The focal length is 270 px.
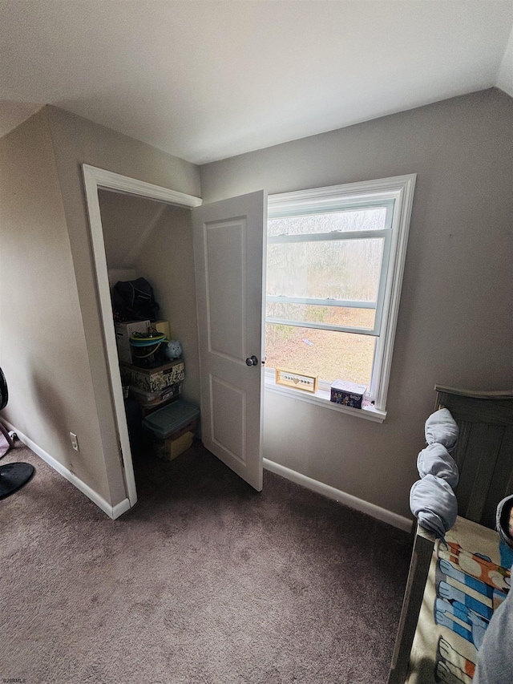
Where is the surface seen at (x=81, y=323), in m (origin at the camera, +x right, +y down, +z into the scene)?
(-0.91, -0.10, 1.38)

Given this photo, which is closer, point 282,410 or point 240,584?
point 240,584

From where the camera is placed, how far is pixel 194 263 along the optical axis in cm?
199

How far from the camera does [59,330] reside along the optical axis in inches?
59.7

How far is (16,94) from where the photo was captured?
1.07 m

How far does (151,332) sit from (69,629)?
1.72 m

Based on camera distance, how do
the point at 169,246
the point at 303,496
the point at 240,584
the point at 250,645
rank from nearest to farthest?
the point at 250,645
the point at 240,584
the point at 303,496
the point at 169,246

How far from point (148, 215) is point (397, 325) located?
200cm

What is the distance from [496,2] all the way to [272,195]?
107 cm

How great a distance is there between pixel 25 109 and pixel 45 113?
0.35ft

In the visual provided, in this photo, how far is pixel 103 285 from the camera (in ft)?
4.64

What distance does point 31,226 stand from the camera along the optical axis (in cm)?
142

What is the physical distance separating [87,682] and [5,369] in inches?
84.0

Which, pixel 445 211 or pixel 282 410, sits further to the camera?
pixel 282 410

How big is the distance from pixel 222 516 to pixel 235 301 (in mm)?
1365

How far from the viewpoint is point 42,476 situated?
77.5 inches

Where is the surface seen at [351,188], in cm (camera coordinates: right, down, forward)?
(49, -80, 138)

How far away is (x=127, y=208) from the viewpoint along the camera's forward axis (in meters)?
2.06

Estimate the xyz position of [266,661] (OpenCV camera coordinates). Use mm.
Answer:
(40, 1276, 1062)

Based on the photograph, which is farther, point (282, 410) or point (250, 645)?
point (282, 410)

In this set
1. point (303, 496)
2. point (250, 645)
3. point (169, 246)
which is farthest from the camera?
point (169, 246)

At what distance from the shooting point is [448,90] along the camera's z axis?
3.47ft

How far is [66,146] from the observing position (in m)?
1.22
